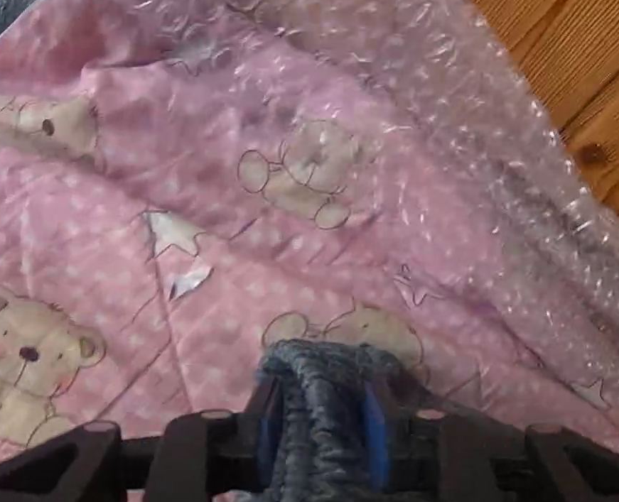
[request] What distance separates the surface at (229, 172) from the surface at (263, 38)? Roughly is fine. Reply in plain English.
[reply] The surface at (263, 38) lies at a distance from the surface at (229, 172) of about 73 mm.
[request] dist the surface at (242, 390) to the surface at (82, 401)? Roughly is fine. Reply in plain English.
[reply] distance from the surface at (242, 390) to the surface at (82, 401) is roughly 62 mm
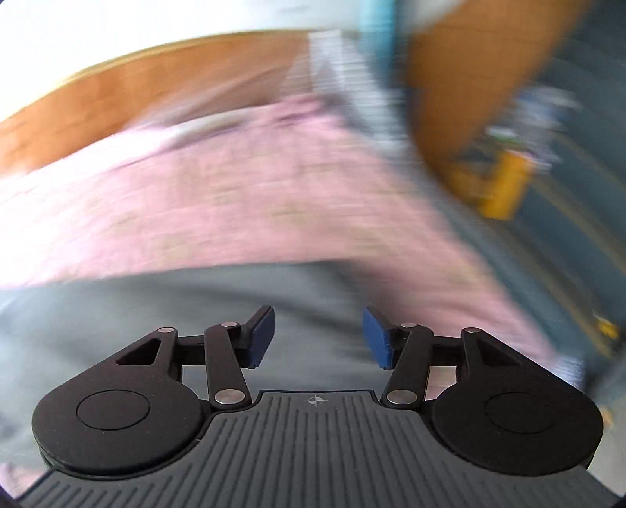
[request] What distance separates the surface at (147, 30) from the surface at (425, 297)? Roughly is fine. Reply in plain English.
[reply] The surface at (425, 297) lies at a distance from the surface at (147, 30) of about 708 mm.
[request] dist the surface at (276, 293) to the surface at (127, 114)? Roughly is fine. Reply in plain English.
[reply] distance from the surface at (276, 293) to the surface at (127, 114) is roughly 584 mm
